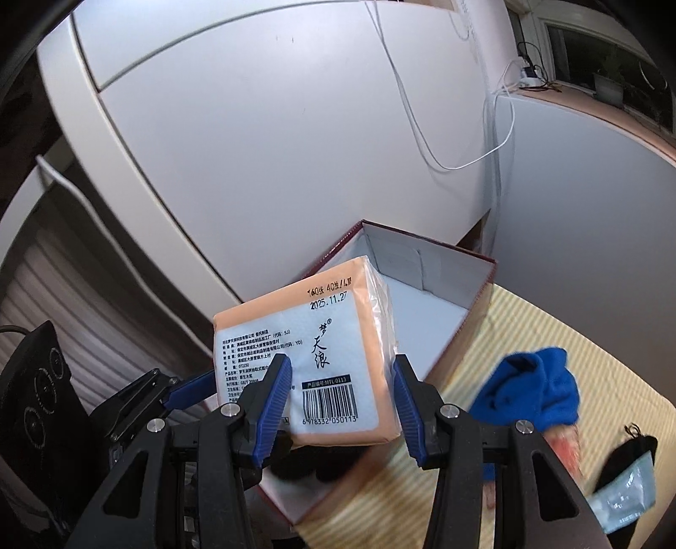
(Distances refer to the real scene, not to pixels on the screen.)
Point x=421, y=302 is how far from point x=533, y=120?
460 mm
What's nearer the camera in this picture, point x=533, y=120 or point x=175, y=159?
point x=175, y=159
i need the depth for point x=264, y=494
155 mm
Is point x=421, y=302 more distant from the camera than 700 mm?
no
